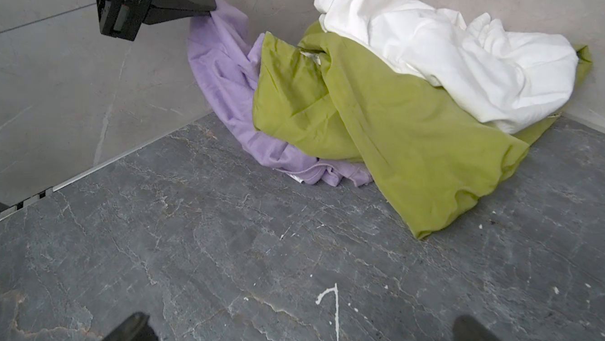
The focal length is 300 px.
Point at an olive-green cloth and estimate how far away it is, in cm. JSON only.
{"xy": [335, 102], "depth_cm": 32.2}
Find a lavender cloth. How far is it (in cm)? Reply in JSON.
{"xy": [223, 59], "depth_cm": 35.0}
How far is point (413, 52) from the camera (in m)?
0.36
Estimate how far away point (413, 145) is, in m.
0.31
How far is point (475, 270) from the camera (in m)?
0.28
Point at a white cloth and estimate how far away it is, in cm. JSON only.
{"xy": [507, 74], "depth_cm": 35.8}
